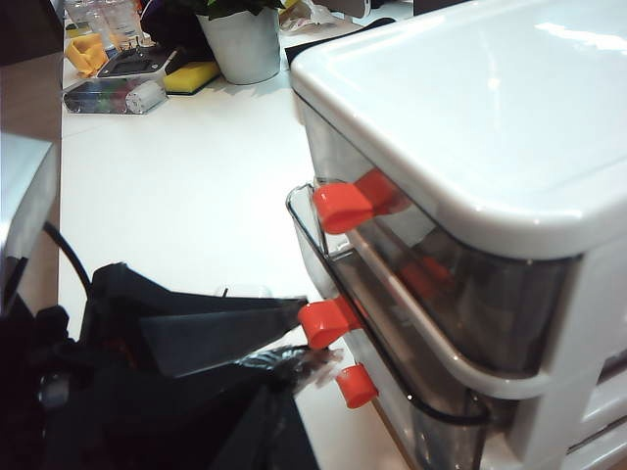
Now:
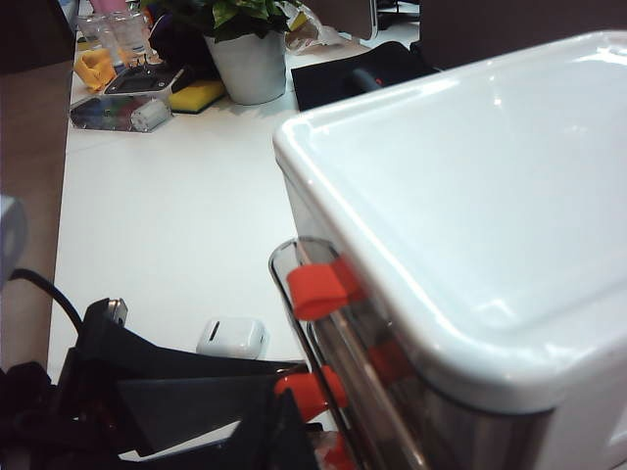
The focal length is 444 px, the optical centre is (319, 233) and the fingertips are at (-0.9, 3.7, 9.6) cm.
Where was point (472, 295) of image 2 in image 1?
[491, 173]
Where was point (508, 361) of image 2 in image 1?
[534, 212]
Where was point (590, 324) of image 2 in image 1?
[602, 185]
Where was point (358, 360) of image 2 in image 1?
[381, 276]
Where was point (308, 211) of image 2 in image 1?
[329, 133]
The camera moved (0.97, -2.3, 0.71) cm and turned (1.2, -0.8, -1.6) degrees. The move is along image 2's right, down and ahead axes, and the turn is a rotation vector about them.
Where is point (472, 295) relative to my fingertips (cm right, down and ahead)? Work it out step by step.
Same point in image 1: (491, 173)
Lens distortion: small
With the camera's turn undone = (491, 173) rotated by (-1.2, 0.8, 1.6) degrees = (499, 187)
Shift in y = 187 - 295 = -108 px
Pixels from centre = 187 - 233 = -46 px
Depth = (focal length · move down - pixels from centre · move ahead) / shift = (444 · (-2.3) - (-46) · 0.71) / (-108) = (-1021.2 - (-32.66)) / (-108) = -988.54 / (-108) = 9.2 cm
Right of the camera = (x - centre x) · depth / focal length = (472 - 319) · 9.2 / 444 = 3.2 cm
Down from the camera = (y - centre y) · depth / focal length = (295 - 233) · 9.2 / 444 = 1.3 cm
Offset = (right, down, depth) - fingertips = (3.2, 1.3, 9.2) - (-0.9, 3.7, 9.6) = (4.1, -2.4, -0.4) cm
Between the fingers? no
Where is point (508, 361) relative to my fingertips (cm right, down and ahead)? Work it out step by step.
Same point in image 1: (534, 212)
Lens distortion: small
With the camera's turn undone = (534, 212) rotated by (-1.2, 0.8, 1.6) degrees = (542, 227)
Shift in y = 227 - 361 = -134 px
Pixels from centre = 227 - 233 = -6 px
Depth = (focal length · move down - pixels from centre · move ahead) / shift = (444 · (-2.3) - (-6) · 0.71) / (-134) = (-1021.2 - (-4.26)) / (-134) = -1016.94 / (-134) = 7.6 cm
Right of the camera = (x - centre x) · depth / focal length = (508 - 319) · 7.6 / 444 = 3.2 cm
Down from the camera = (y - centre y) · depth / focal length = (361 - 233) · 7.6 / 444 = 2.2 cm
Offset = (right, down, depth) - fingertips = (3.2, 2.2, 7.6) - (-0.9, 3.7, 9.6) = (4.1, -1.5, -2.0) cm
Between the fingers? no
